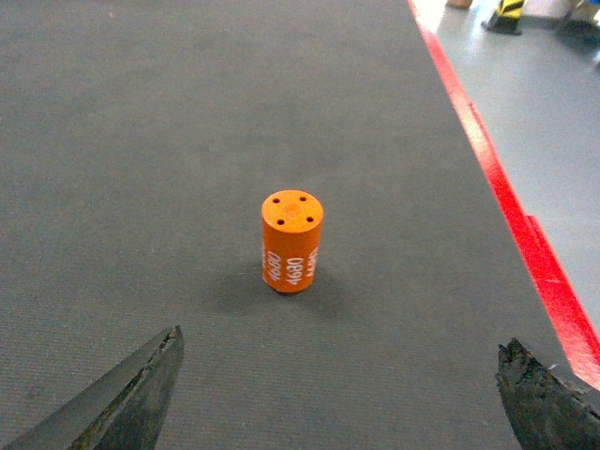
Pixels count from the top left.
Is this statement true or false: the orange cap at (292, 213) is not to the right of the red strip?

true

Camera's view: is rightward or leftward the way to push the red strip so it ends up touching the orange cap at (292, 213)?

leftward

